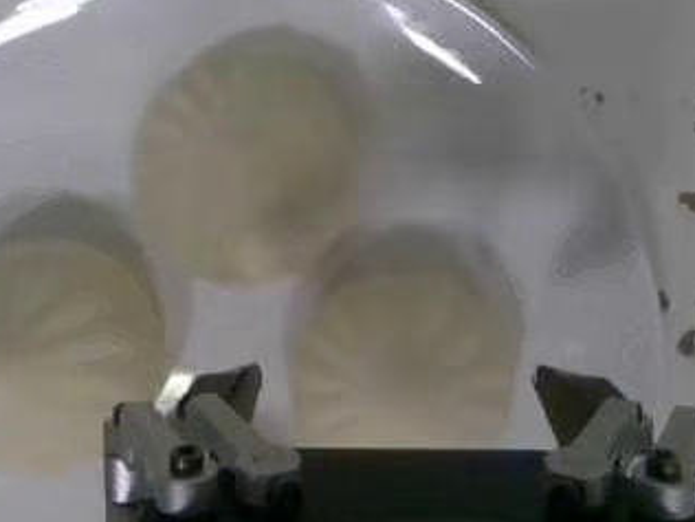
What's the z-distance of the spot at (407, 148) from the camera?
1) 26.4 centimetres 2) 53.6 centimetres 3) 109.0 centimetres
1)
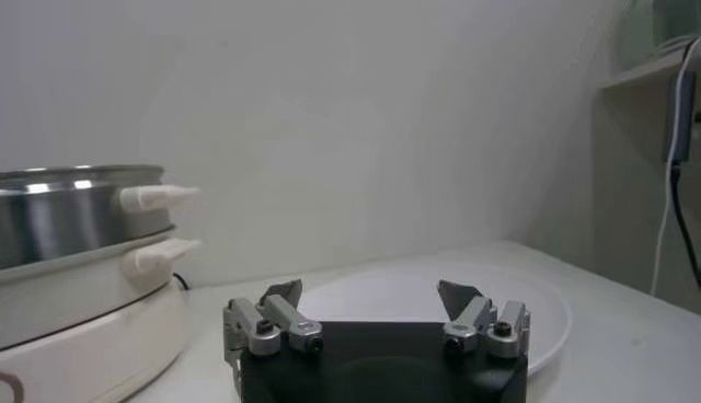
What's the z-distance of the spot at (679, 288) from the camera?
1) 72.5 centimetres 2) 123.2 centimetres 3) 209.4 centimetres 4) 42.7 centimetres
1)
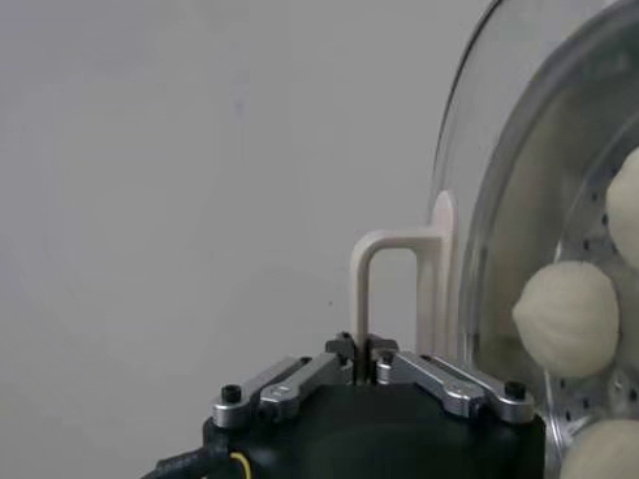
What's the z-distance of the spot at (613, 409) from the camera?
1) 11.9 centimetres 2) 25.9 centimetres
2)
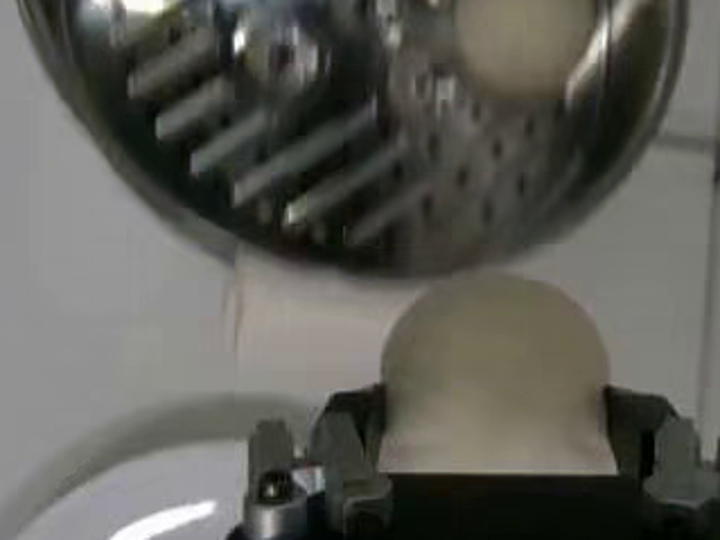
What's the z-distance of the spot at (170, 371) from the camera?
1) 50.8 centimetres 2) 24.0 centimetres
1)
